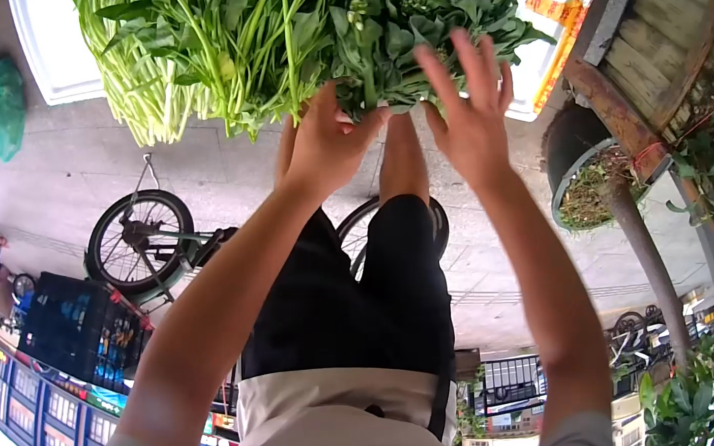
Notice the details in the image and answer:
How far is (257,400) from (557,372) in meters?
0.412

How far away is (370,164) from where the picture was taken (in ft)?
3.742

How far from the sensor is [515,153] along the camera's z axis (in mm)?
1040

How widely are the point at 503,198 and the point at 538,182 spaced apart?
103.7cm

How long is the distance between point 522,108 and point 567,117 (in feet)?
1.533

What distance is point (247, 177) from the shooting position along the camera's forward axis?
114.5 centimetres

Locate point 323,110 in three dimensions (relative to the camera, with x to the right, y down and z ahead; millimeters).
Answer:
(-35, -121, 324)

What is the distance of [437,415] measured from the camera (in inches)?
15.67

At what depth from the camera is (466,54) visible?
292 mm

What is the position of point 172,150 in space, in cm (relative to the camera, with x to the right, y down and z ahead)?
(-73.9, -29.1, 108.3)

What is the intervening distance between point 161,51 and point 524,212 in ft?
1.566

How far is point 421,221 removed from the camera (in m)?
0.579

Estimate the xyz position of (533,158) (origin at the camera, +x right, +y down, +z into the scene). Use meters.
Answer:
(0.690, -0.248, 1.072)

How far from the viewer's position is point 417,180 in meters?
0.638

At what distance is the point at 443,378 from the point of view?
0.416 meters

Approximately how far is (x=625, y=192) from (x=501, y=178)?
0.833m

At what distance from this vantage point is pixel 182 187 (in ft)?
4.044

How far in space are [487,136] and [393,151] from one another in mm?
408
